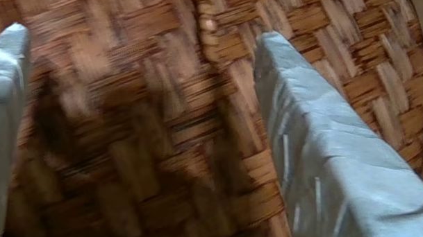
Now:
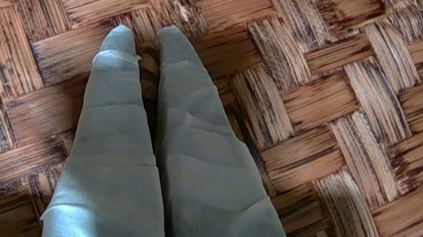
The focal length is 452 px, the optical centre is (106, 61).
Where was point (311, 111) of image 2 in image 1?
[302, 24]
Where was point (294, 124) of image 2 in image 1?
[294, 31]
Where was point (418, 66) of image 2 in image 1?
[364, 0]
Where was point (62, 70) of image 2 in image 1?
out of view
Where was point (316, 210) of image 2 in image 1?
hidden
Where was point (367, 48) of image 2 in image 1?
out of view
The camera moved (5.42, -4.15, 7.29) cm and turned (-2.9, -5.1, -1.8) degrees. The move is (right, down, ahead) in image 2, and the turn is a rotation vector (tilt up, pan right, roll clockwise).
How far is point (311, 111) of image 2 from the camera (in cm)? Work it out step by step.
In image 1: (302, 24)
Lens distortion: small
With the camera's turn undone = (302, 24) rotated by (2.9, 5.1, 1.8) degrees = (355, 6)
Disparity in y = 6 - 111 = -105 px
Pixels from centre = 6 - 61 = -55 px
Depth = (focal length × move down - pixels from centre × move ahead) / disparity = (452 × (-4.15) - (-55) × 7.29) / (-105) = (-1875.8 - (-400.95)) / (-105) = -1474.85 / (-105) = 14.0 cm
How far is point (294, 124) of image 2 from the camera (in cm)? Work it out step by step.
In image 1: (294, 31)
Lens distortion: small
With the camera's turn undone = (294, 31) rotated by (2.9, 5.1, 1.8) degrees = (345, 13)
Disparity in y = 13 - 124 = -111 px
Pixels from centre = 13 - 61 = -48 px
Depth = (focal length × move down - pixels from centre × move ahead) / disparity = (452 × (-4.15) - (-48) × 7.29) / (-111) = (-1875.8 - (-349.92)) / (-111) = -1525.88 / (-111) = 13.7 cm
